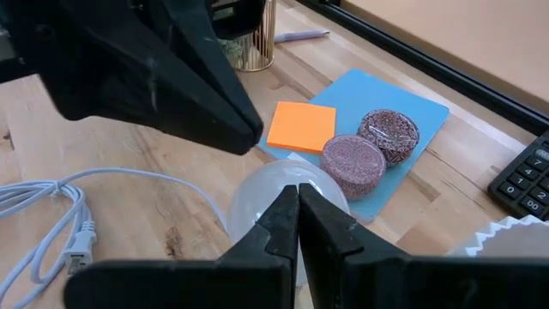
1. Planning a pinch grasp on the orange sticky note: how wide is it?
0.077 m
